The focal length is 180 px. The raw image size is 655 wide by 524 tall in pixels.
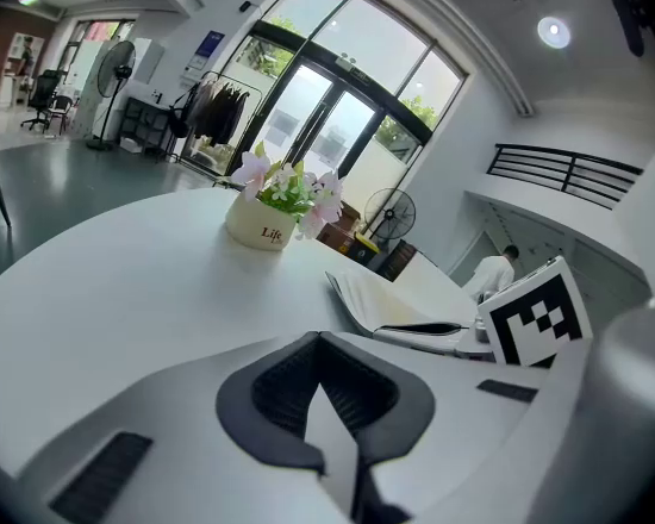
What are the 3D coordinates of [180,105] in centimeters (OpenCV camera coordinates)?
(-204.0, -215.5, 150.6)

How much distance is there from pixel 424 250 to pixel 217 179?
3890 millimetres

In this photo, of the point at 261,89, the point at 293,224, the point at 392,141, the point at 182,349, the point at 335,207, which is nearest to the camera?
the point at 182,349

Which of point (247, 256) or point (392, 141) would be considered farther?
point (392, 141)

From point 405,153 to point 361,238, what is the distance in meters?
1.84

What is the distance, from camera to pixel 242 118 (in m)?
2.00

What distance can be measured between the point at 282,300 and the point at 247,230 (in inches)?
4.92

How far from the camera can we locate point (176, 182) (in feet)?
5.62

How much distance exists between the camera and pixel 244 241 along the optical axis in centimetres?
27.3

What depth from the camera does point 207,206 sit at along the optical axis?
300 mm

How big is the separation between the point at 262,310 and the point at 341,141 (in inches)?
119.97

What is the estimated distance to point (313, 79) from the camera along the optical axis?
77.22 inches

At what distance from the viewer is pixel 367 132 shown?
2.46 m

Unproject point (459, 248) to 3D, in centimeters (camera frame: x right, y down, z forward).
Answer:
(288.6, -25.5, 348.8)

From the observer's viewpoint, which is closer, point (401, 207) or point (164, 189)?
point (164, 189)

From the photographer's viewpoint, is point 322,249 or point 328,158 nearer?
point 322,249

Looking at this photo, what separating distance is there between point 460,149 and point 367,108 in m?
1.81

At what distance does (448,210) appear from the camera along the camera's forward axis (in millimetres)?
3002

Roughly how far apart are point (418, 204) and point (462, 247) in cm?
167.7

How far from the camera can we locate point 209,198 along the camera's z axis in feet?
1.08

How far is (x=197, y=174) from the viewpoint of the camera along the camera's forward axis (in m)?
2.23

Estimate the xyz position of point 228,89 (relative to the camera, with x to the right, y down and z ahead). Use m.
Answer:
(-1.258, -2.190, 1.519)

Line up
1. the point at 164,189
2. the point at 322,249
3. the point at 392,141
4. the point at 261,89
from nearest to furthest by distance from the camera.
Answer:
the point at 322,249
the point at 164,189
the point at 261,89
the point at 392,141
